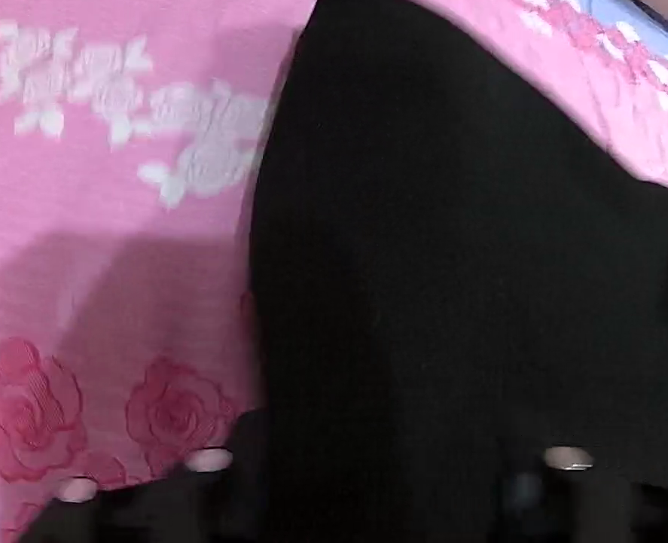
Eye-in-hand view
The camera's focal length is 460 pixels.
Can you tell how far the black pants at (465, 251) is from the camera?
14.8 cm.

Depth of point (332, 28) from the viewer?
18.0 cm.

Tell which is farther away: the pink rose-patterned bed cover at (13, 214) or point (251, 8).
Point (251, 8).

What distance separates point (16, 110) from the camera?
13.8 cm.

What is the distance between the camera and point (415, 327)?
12.8 cm.

